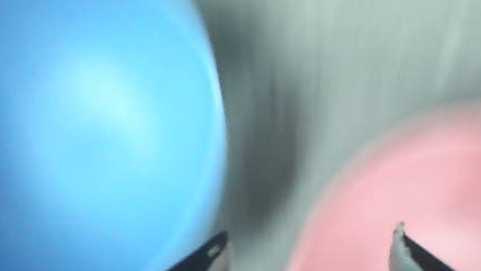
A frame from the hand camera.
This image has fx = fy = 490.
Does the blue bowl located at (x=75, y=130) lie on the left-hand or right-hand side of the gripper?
left
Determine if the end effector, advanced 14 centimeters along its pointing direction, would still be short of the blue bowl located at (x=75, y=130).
No
